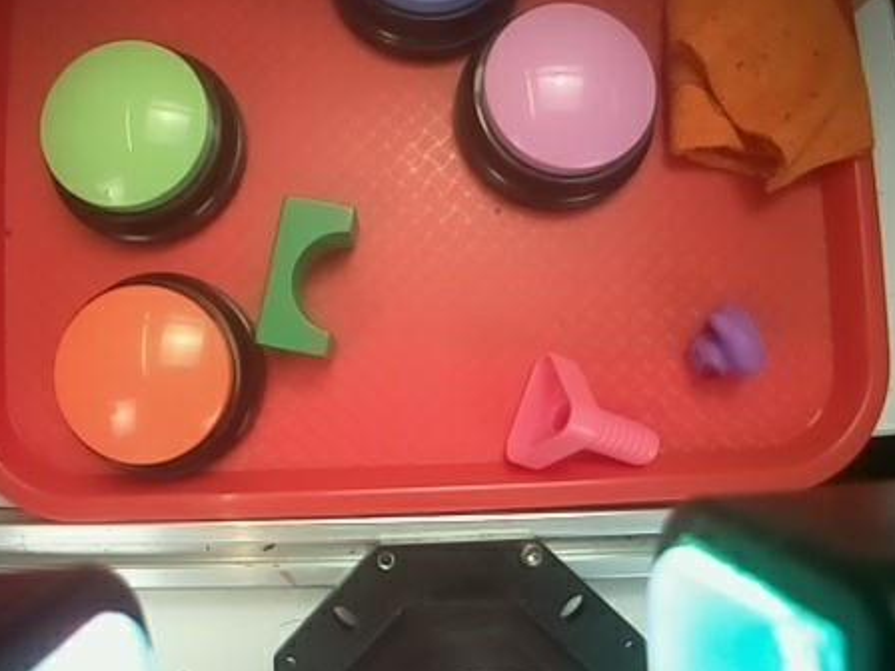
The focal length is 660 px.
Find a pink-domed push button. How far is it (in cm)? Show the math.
Position in the image: (560, 98)
Edges: (488, 180), (632, 36)
Span in pixels = √((632 − 488)² + (180 − 36)²) = 204 px
Real span ≈ 8.2 cm
Depth = focal length × real span ÷ span in pixels = 660 × 8.2 ÷ 204 = 26.5 cm
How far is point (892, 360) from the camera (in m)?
0.296
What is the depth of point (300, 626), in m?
0.275
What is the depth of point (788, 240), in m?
0.296
